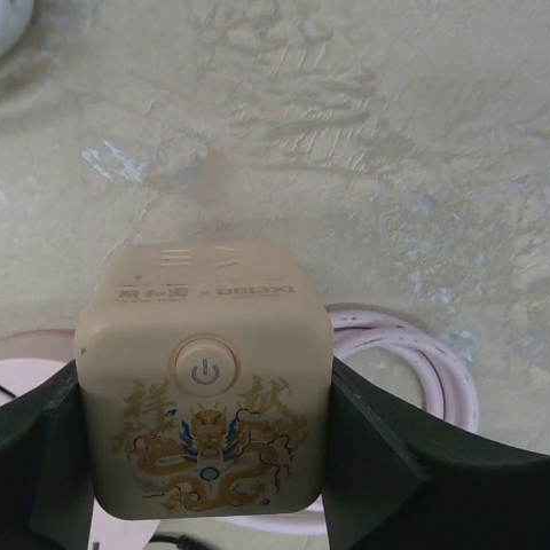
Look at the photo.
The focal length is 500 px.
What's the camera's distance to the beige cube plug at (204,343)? ~10.3 centimetres
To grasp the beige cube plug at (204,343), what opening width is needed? ~5.4 centimetres
